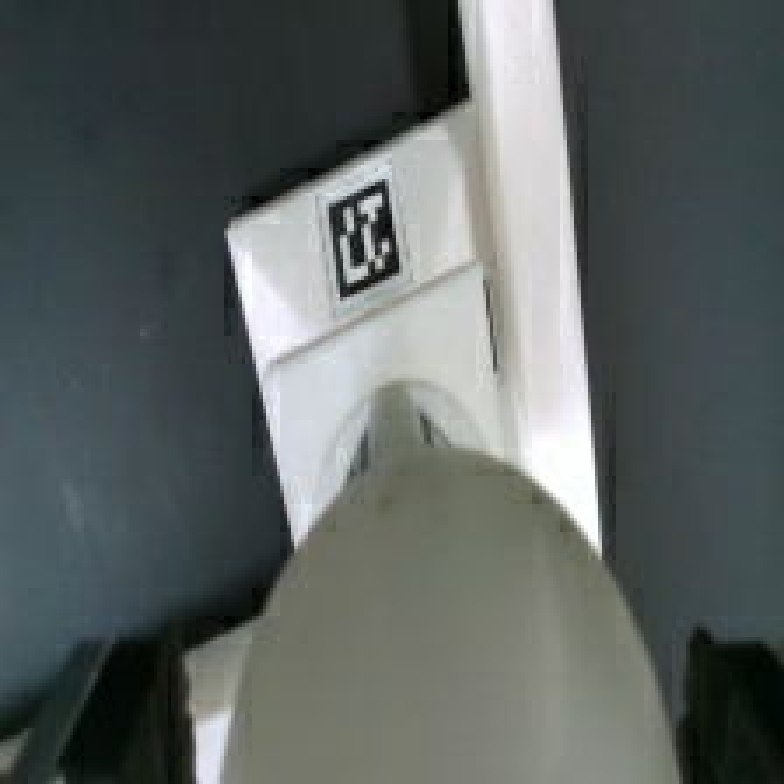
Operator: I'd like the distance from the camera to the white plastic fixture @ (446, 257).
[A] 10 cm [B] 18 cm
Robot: [B] 18 cm
